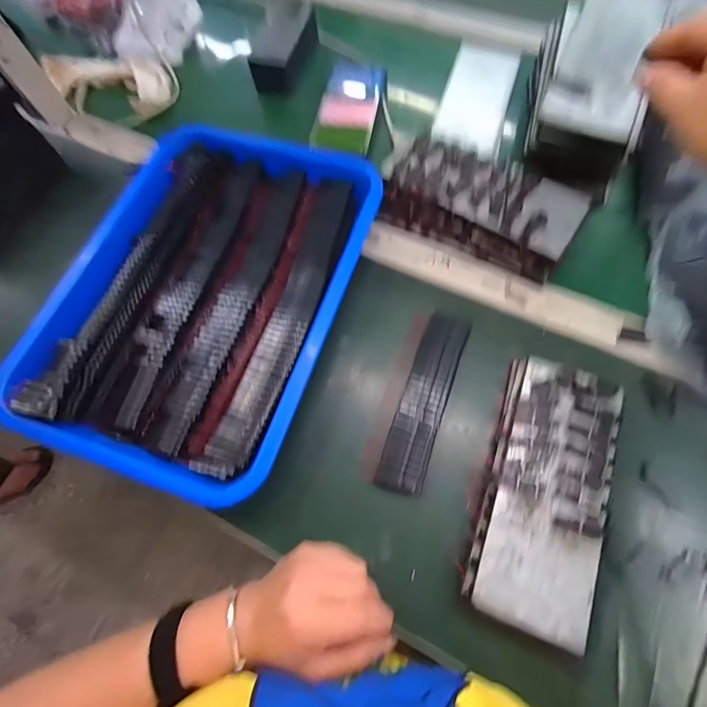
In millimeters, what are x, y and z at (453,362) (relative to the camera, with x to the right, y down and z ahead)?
(94, 8, 392)

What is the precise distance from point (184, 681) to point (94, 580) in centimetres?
120.6

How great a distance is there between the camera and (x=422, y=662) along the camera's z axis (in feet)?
0.970

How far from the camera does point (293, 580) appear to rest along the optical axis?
0.985ft

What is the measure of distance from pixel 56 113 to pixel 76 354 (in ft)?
1.280

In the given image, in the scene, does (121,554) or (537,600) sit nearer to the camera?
(537,600)

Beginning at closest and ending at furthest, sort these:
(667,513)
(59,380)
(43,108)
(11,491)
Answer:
(667,513) → (59,380) → (43,108) → (11,491)

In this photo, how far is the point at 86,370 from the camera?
1.277ft

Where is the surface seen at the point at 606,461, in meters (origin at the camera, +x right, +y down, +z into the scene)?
(0.198, 0.084, 0.326)

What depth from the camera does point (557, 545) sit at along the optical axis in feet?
1.019

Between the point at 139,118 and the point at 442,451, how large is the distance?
573 millimetres

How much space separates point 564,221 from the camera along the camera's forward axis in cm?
39.4

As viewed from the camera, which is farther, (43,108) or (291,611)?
(43,108)

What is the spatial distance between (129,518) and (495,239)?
133.9cm

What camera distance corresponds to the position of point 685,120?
0.785 ft

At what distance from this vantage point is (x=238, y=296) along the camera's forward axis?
41.2 centimetres

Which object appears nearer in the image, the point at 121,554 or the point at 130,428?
the point at 130,428

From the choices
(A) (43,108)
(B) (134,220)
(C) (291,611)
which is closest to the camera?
(C) (291,611)

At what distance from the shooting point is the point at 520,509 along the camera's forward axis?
0.320 m

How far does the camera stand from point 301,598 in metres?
0.287

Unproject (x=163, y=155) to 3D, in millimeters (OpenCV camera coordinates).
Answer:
(-211, -222, 469)

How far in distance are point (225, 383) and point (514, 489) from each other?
0.855 feet

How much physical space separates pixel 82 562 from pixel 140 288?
1.207 metres
